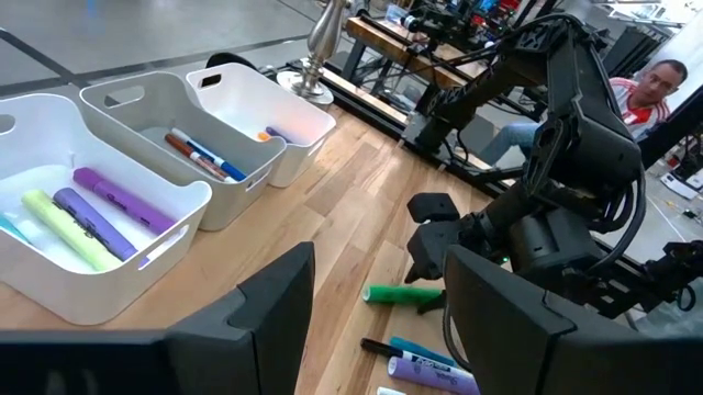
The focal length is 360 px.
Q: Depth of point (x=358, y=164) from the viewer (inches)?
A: 26.2
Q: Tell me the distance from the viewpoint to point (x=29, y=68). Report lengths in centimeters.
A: 172.0
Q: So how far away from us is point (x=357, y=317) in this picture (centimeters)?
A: 39.9
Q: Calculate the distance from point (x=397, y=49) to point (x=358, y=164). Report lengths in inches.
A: 50.1
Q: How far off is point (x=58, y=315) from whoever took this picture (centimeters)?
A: 27.3
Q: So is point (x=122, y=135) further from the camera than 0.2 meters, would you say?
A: Yes
